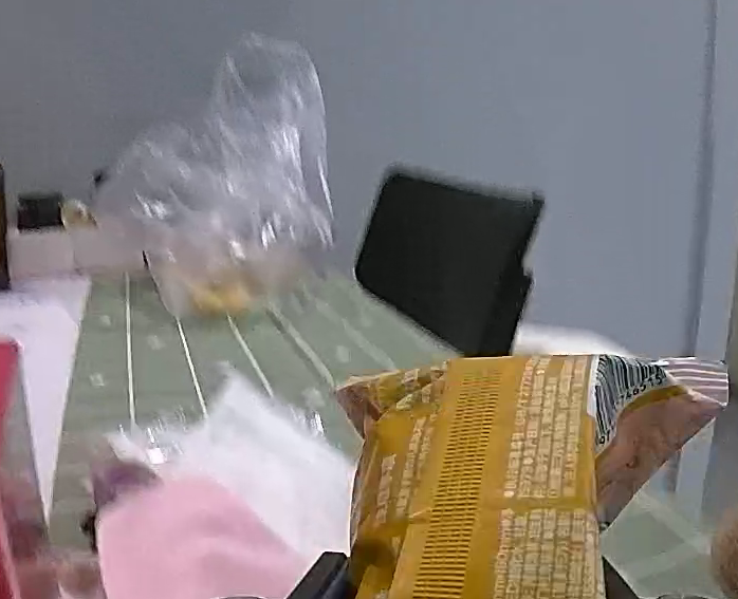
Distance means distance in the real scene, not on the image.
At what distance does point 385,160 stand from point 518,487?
1.10 metres

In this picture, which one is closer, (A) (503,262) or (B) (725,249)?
(A) (503,262)

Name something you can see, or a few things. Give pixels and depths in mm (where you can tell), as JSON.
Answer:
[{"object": "clear plastic bag", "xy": [239, 178]}, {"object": "pink cloth", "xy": [190, 554], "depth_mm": 236}, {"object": "yellow snack packet", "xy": [476, 522], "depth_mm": 117}]

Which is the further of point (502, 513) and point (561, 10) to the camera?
point (561, 10)

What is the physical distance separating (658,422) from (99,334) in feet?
2.07

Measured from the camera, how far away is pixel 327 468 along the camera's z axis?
324mm

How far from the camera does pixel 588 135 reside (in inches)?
51.54

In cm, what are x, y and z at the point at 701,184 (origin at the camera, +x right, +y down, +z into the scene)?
(62.9, -23.3, 142.0)

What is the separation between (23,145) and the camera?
3.312ft

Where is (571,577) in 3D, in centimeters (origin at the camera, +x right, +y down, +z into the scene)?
(2.8, 3.9, 10.5)

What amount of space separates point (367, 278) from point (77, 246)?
0.38m

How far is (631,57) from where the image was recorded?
1309mm

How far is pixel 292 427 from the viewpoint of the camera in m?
0.33

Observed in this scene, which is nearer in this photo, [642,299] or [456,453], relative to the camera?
[456,453]

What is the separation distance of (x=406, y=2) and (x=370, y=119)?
7.57 inches

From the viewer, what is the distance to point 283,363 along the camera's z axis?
0.60 metres

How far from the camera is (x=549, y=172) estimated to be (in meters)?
1.30

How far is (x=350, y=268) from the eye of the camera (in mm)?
1181
